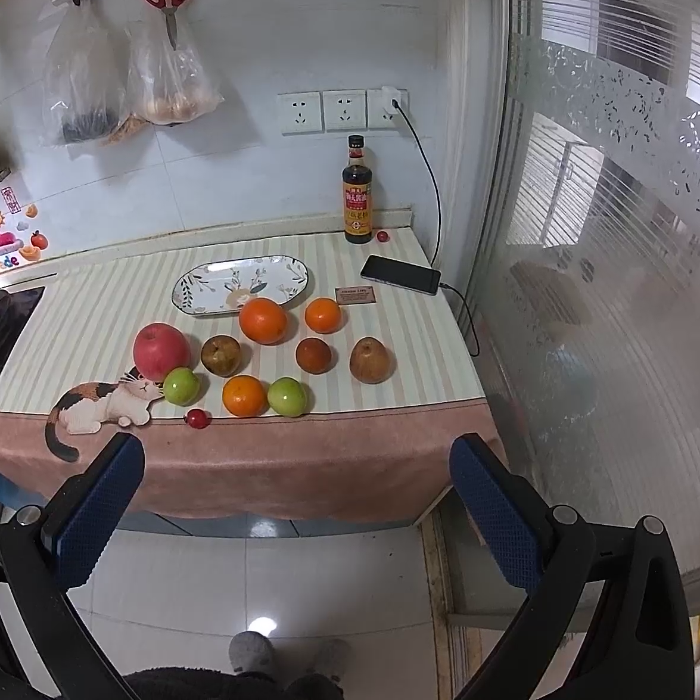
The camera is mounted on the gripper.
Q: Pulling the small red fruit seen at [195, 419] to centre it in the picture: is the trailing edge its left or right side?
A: left
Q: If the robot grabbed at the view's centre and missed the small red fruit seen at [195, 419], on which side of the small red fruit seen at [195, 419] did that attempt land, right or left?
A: right
